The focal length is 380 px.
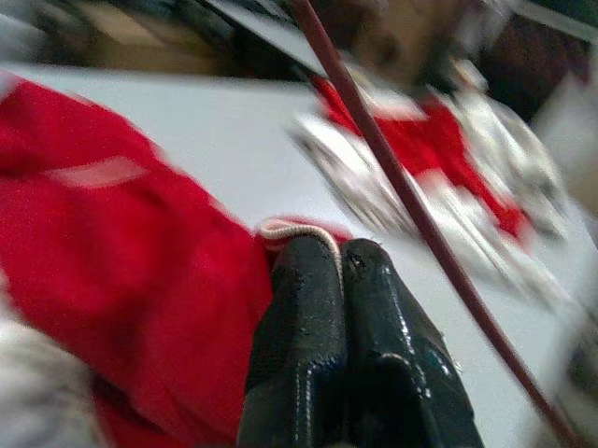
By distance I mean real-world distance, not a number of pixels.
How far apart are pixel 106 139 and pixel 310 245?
331 millimetres

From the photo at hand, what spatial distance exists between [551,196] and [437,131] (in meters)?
0.28

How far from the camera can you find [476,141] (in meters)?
0.81

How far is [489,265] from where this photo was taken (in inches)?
20.07

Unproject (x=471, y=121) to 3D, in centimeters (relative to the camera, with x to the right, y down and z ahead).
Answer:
(38.5, -23.3, 83.4)

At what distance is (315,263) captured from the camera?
76 mm

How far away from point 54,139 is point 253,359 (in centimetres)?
35.1

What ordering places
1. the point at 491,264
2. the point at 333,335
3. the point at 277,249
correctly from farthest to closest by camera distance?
the point at 491,264 → the point at 277,249 → the point at 333,335

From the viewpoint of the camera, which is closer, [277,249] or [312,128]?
[277,249]

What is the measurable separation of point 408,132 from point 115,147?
603 millimetres

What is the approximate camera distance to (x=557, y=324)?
0.50 metres

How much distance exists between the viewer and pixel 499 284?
1.714ft

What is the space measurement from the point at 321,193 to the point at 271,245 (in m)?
0.44

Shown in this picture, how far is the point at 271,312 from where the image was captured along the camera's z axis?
67 millimetres

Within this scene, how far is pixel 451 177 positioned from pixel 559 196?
0.32 m

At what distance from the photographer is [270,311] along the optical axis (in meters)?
0.07

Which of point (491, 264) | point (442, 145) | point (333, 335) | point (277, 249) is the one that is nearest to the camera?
point (333, 335)

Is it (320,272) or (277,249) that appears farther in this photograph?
(277,249)

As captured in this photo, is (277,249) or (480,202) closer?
(277,249)

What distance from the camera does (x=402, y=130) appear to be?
31.10 inches

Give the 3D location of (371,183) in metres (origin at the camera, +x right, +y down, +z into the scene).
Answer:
(0.102, -0.060, 0.532)

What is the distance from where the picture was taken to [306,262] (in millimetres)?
76

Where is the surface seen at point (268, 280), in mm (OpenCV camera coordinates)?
(-8, 15, 102)
